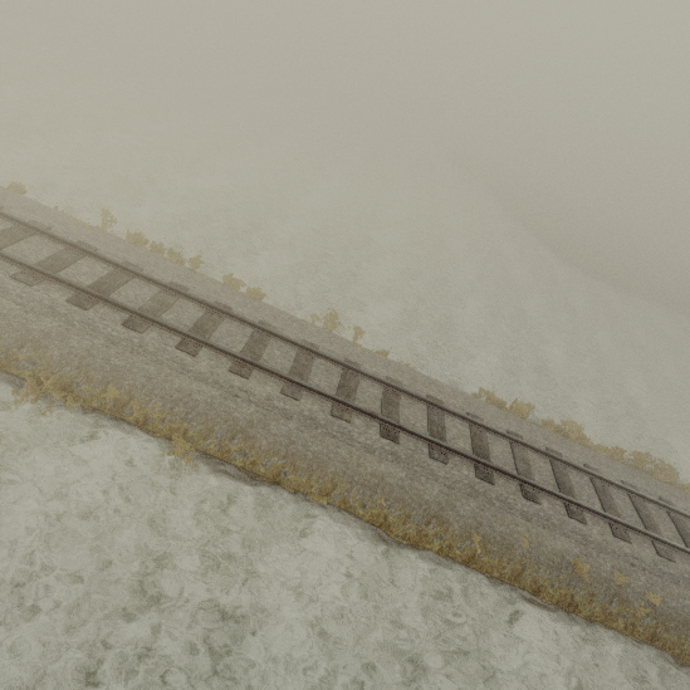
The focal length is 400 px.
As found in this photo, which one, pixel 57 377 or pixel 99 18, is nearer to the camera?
pixel 57 377

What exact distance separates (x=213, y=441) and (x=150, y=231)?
10.1 m

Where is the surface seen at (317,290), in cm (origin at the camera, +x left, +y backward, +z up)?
(118, -1671, 224)

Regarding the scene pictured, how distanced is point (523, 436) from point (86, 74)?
33.9m

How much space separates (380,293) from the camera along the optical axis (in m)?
18.8

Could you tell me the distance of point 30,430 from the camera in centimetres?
798

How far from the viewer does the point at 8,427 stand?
7844 mm

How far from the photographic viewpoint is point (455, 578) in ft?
30.6

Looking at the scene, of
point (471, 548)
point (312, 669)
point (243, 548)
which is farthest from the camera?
point (471, 548)

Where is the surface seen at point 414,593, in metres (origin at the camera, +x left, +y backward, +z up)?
(-1.48, -8.71, -5.38)

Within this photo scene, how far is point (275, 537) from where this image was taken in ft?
27.6

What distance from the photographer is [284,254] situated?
59.1 feet

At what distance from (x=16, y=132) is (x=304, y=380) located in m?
18.2

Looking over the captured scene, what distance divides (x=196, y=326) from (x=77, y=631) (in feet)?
22.4

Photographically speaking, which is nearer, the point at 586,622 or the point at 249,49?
the point at 586,622

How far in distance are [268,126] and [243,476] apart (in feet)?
113

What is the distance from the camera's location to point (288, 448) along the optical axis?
9276mm

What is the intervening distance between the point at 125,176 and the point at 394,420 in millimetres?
16455

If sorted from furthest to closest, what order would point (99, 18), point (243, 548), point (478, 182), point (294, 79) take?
point (294, 79), point (478, 182), point (99, 18), point (243, 548)

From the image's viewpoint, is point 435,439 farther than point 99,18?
No

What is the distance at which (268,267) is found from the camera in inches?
654

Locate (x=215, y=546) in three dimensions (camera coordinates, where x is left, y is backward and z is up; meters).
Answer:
(2.57, -7.80, -3.97)
